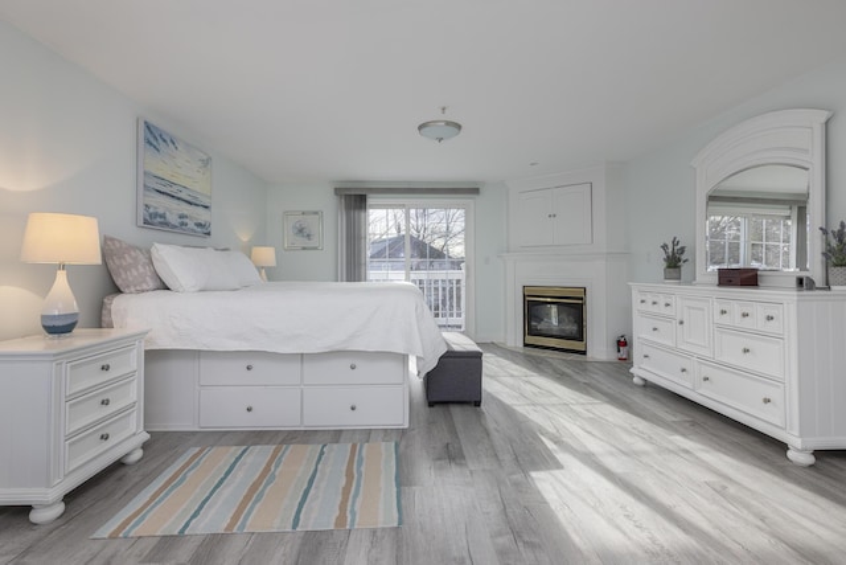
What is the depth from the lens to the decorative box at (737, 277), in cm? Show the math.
Edge pixels: (717, 277), (758, 277)
True size across the view ≈ 28.3 cm
Size in pixels = 758 - 717 = 41 px
Focal length ≈ 390 px
Depth = focal length × true size / size in pixels = 390 × 28.3 / 41 = 269.2 cm
